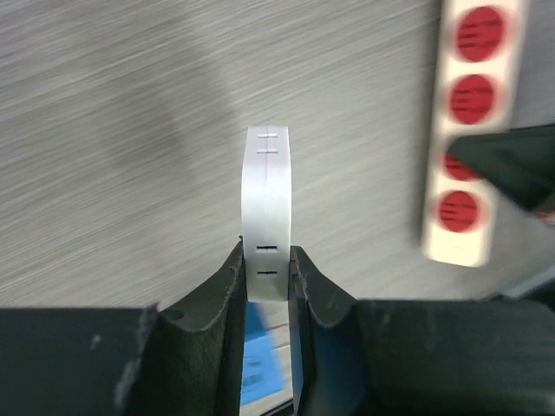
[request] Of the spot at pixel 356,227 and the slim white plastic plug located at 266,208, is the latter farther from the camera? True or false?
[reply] False.
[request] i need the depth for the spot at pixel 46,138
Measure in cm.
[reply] Roughly 22.1 centimetres.
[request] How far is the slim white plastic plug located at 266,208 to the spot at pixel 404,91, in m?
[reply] Roughly 0.217 metres.
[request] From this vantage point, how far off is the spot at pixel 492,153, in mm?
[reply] Roughly 250 millimetres.
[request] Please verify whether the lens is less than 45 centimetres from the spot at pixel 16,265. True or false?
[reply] True.
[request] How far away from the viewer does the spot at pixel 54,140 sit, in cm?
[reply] Roughly 22.3 centimetres.
